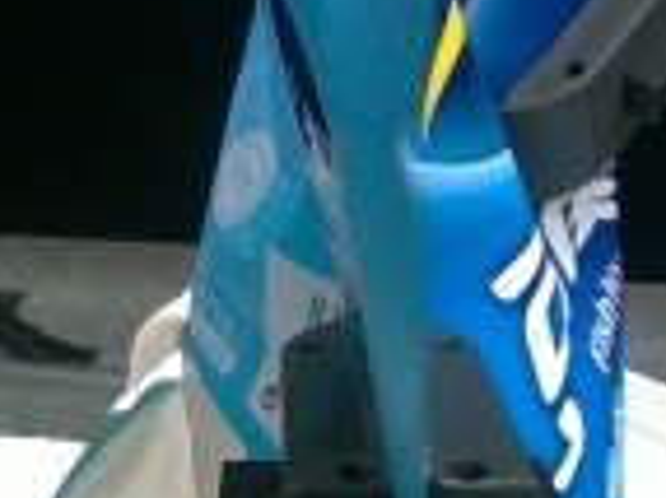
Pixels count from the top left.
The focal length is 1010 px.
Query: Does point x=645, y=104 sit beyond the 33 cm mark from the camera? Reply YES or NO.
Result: NO
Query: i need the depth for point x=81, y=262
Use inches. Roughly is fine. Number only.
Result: 62
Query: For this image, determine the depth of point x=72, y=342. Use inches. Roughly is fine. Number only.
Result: 57
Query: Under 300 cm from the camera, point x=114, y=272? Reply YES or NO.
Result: YES
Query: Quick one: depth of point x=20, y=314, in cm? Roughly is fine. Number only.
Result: 150
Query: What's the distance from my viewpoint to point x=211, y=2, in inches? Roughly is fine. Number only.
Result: 50
